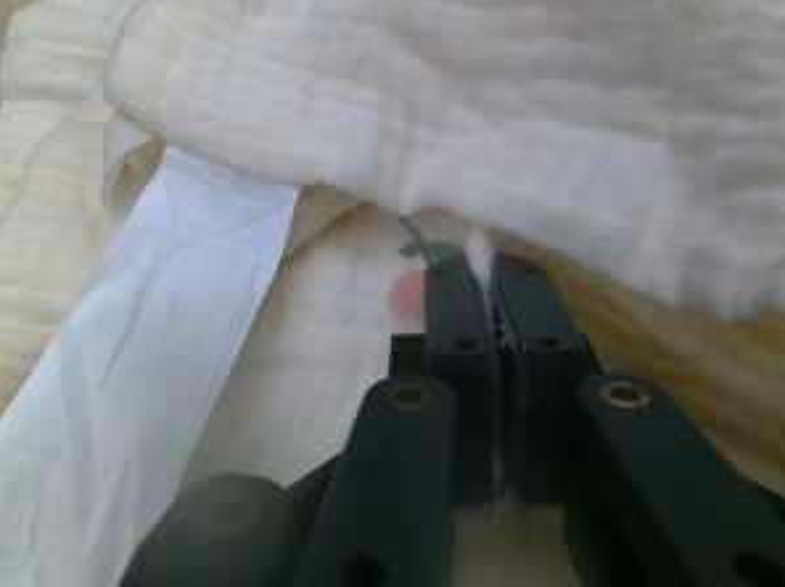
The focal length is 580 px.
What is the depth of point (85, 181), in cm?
13.8
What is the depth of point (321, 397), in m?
0.099
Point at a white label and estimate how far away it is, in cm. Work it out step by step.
Position in the image: (120, 376)
Endpoints: (47, 352), (194, 445)
Size in the image = √((194 − 47)² + (445 − 352)²) = 174 px
True size ≈ 3.0 cm
Depth = focal length × true size ÷ size in the image = 580 × 3.0 ÷ 174 = 10.0 cm
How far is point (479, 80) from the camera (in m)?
0.130
